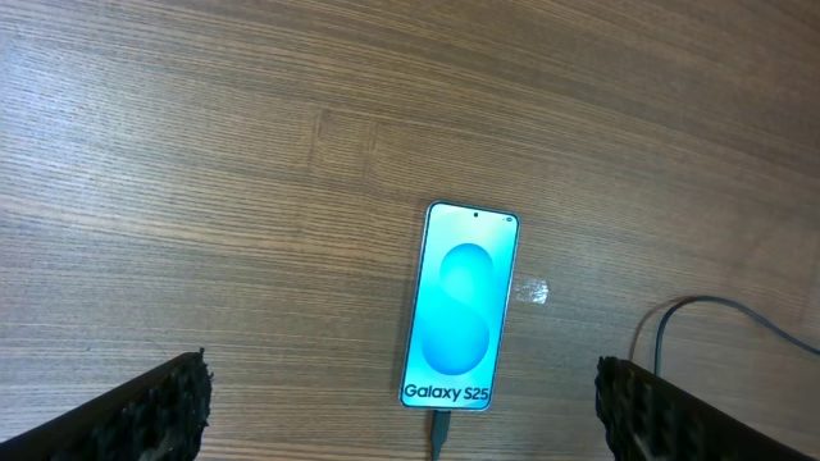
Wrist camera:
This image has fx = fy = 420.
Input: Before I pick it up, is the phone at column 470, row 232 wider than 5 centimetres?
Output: Yes.
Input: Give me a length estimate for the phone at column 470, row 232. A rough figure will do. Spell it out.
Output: Fifteen centimetres.
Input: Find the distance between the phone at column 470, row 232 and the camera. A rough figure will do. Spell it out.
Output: Twenty-nine centimetres.
